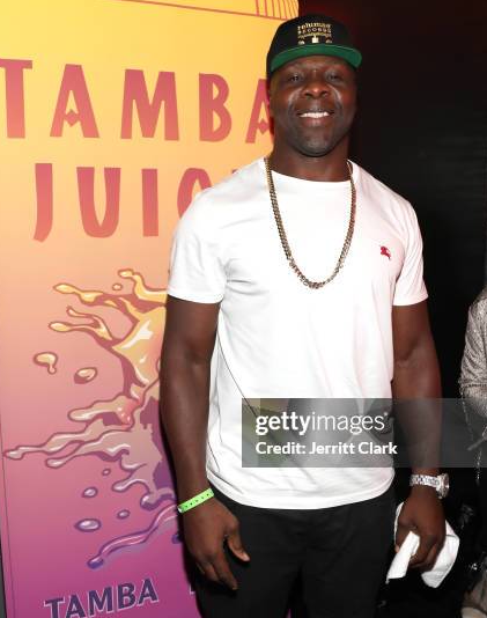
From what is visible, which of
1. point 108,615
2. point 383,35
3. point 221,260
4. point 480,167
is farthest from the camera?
point 480,167

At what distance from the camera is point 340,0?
2.34m

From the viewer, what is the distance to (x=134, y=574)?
1.91 metres

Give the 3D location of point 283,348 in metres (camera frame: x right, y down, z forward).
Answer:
(0.08, 0.08, 1.43)

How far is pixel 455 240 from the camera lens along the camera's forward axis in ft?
10.5

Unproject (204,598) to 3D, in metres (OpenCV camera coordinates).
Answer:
(-0.09, 0.64, 1.58)

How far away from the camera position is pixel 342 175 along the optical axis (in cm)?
157

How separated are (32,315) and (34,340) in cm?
6

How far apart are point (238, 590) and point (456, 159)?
2.31 metres

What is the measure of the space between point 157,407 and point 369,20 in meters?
1.56

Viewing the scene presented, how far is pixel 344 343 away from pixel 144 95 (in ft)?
2.60

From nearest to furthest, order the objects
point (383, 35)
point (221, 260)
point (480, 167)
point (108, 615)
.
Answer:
point (221, 260), point (108, 615), point (383, 35), point (480, 167)

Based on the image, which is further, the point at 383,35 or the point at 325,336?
the point at 383,35

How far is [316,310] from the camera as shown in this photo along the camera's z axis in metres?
1.43

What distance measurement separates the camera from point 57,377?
1735mm

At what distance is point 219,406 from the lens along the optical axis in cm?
151

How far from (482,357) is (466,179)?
50.0 inches

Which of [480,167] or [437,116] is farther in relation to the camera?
[480,167]

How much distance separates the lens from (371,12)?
98.2 inches

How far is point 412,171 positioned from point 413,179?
35 millimetres

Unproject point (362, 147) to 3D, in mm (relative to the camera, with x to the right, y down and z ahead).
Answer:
(433, -586, 2593)

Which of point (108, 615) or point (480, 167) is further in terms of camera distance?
point (480, 167)

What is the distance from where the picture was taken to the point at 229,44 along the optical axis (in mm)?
1815
